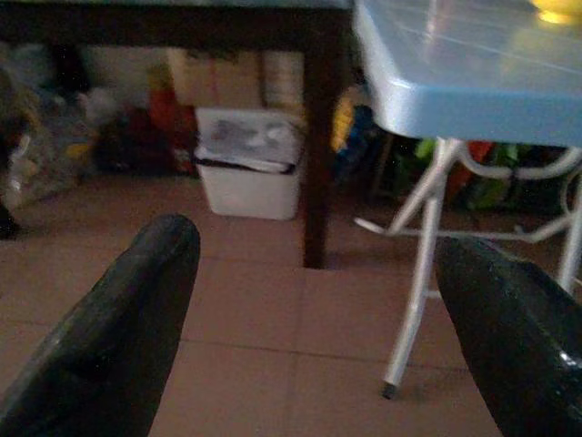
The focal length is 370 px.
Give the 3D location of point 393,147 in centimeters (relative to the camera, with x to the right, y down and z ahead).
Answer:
(29.6, -21.2, 111.6)

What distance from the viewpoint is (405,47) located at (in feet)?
1.194

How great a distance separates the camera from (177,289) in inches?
3.29

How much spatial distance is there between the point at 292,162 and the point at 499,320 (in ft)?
3.220

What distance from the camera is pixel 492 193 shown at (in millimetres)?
1161

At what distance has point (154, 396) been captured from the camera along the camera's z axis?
7.3 cm

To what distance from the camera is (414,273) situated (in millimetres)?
1042

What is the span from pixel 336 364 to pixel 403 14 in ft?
2.333

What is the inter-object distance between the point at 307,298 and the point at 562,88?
0.784m

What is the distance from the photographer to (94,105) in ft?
4.184

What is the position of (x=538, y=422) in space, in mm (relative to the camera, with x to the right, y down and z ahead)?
(42, 35, 63)

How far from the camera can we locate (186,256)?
90 mm

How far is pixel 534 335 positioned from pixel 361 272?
1.001 m

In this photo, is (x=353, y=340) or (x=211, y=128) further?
(x=211, y=128)

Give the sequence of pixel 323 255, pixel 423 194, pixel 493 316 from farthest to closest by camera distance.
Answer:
pixel 323 255 > pixel 423 194 > pixel 493 316

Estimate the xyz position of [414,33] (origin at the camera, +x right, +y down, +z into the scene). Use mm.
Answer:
(134, -207, 413)

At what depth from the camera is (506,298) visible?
0.235 ft

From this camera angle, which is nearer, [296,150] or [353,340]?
[353,340]

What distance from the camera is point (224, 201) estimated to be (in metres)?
1.178

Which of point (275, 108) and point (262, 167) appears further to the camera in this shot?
point (275, 108)

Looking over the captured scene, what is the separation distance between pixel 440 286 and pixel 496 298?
2.7cm

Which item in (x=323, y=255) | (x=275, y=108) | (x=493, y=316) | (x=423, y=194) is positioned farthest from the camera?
(x=275, y=108)

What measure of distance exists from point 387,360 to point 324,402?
180 millimetres
